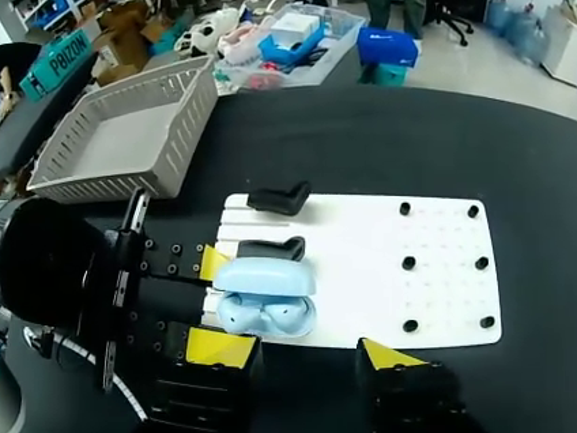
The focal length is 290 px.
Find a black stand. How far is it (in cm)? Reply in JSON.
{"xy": [279, 198], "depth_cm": 28.5}
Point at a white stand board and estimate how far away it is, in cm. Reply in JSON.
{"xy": [440, 238], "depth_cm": 27.6}
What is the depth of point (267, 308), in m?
0.13
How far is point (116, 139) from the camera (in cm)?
43.8
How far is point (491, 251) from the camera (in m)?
0.26
